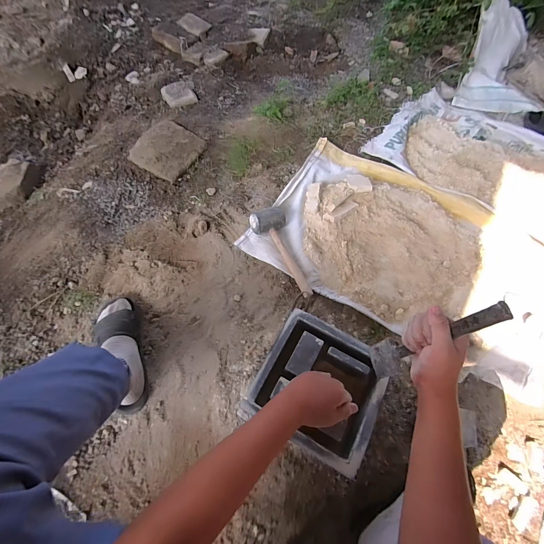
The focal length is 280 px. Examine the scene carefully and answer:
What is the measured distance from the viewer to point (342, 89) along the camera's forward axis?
1146mm

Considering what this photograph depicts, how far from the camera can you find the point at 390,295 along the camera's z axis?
0.78 metres

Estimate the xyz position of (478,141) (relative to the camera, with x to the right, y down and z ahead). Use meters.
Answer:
(0.743, -0.468, 1.023)

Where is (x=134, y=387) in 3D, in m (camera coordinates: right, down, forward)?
(-0.303, 0.255, 0.626)

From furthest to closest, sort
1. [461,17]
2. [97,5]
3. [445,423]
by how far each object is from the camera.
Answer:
[97,5] → [461,17] → [445,423]

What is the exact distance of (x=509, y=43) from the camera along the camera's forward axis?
46.51 inches

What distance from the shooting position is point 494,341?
0.78 meters

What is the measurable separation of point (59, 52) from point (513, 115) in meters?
1.94

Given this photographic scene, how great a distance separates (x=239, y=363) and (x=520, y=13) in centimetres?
177.0

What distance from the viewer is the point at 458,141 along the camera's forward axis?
40.86 inches

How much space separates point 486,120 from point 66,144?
174.9 cm

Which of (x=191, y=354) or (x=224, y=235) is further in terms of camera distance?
(x=224, y=235)

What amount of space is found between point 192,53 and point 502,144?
1.29 metres

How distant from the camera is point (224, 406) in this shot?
2.222 ft

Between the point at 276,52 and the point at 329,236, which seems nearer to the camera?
the point at 329,236

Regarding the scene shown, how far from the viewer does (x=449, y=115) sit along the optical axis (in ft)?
3.67

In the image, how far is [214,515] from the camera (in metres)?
0.32

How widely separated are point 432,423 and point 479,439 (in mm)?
429

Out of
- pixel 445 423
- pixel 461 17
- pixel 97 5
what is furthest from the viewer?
pixel 97 5

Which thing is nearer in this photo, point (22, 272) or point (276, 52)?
point (22, 272)

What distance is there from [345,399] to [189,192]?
0.76 meters

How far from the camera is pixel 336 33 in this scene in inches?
51.83

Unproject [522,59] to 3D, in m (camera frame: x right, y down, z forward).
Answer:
(0.982, -0.835, 1.117)
